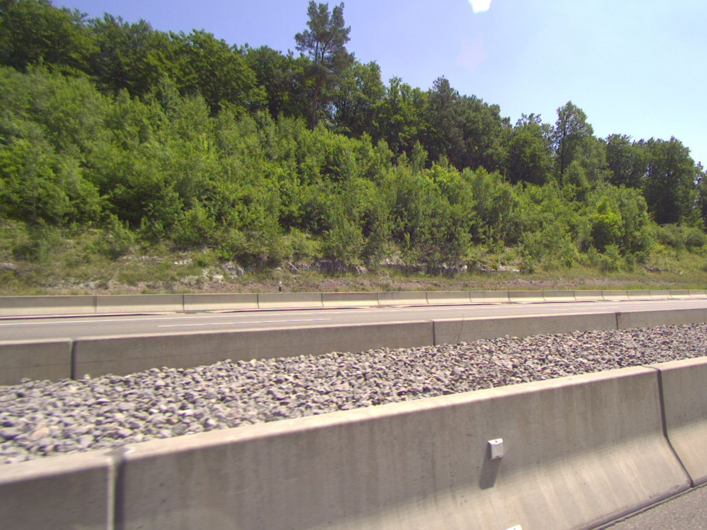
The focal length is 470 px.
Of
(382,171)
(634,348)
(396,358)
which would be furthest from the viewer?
(382,171)

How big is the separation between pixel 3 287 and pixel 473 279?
29.1m

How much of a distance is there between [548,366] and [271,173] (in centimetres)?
3534

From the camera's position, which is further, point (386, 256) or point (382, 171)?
point (382, 171)

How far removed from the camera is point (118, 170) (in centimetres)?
3179

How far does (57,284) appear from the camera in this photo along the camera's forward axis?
24.3 m

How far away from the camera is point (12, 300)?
19.8m

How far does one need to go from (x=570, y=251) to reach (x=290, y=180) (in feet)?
95.2

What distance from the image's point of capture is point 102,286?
25129 mm

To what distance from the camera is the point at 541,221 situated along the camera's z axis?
48.2 m

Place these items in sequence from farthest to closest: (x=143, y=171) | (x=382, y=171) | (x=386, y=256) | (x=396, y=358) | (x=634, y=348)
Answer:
(x=382, y=171) > (x=386, y=256) > (x=143, y=171) > (x=634, y=348) > (x=396, y=358)

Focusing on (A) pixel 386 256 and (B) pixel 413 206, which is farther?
(B) pixel 413 206

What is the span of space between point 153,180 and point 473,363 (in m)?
30.0

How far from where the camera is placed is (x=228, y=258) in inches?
1184

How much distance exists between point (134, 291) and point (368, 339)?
64.1 feet

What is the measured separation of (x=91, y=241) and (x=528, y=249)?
3673 centimetres

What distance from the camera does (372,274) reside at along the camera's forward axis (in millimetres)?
33615

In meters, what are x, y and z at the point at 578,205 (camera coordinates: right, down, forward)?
(28.18, -7.19, 56.97)

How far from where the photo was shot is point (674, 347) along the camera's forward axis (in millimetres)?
5283

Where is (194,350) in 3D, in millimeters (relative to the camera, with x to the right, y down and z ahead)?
(-1378, 711, 4168)

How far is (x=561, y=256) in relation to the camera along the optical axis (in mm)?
46140

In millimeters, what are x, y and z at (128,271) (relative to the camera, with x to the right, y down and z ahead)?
(-12232, 346, 26384)

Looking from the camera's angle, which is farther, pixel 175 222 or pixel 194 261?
pixel 175 222
